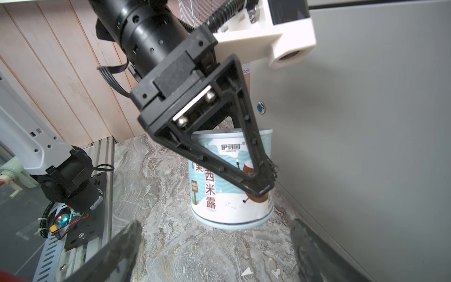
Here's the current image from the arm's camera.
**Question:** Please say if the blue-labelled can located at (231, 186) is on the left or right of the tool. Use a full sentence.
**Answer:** To bring the tool in line with the blue-labelled can located at (231, 186), nudge it right.

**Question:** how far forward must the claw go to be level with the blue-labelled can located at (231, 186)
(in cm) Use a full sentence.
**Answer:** The remaining forward travel before the fingers are even with the blue-labelled can located at (231, 186) is 2 cm.

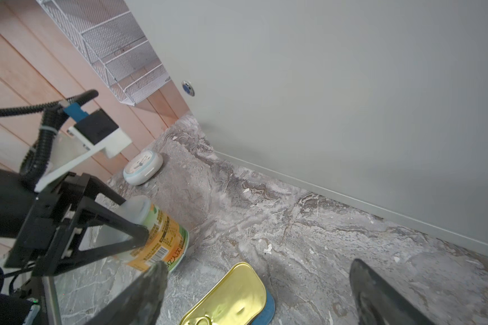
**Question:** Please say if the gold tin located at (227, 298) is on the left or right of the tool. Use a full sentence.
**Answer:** To bring the tool in line with the gold tin, nudge it left.

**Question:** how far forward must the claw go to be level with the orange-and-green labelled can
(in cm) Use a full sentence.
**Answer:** The remaining forward travel before the fingers are even with the orange-and-green labelled can is 12 cm.

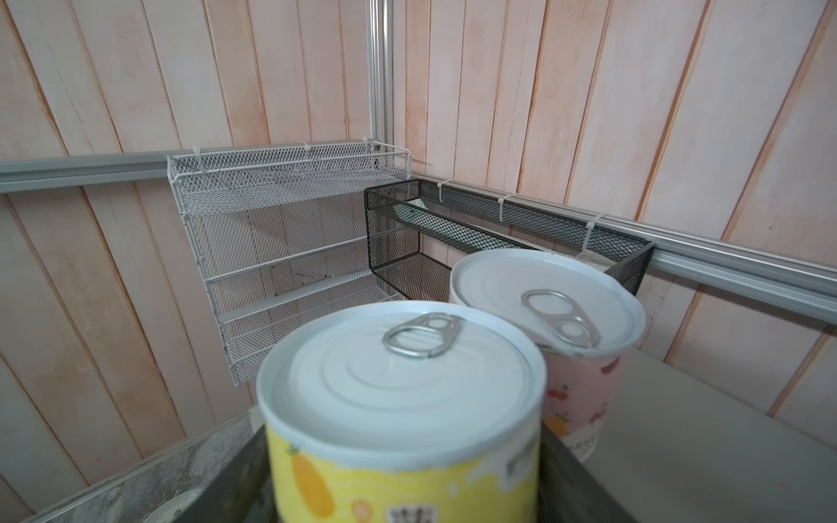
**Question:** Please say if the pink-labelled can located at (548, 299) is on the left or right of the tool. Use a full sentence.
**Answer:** To bring the tool in line with the pink-labelled can located at (548, 299), nudge it right.

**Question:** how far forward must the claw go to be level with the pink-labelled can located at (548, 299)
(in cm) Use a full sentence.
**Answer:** The remaining forward travel before the fingers are even with the pink-labelled can located at (548, 299) is 4 cm.

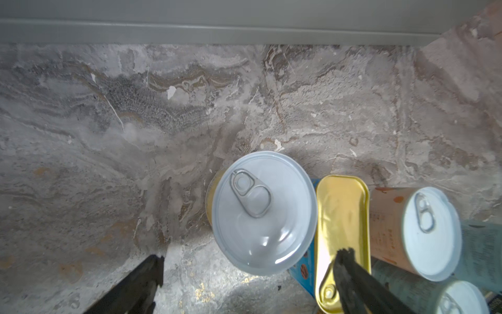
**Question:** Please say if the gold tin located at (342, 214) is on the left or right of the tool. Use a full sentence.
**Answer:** To bring the tool in line with the gold tin located at (342, 214), nudge it right.

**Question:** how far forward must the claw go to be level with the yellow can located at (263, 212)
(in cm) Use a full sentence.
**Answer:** The remaining forward travel before the fingers are even with the yellow can located at (263, 212) is 3 cm.

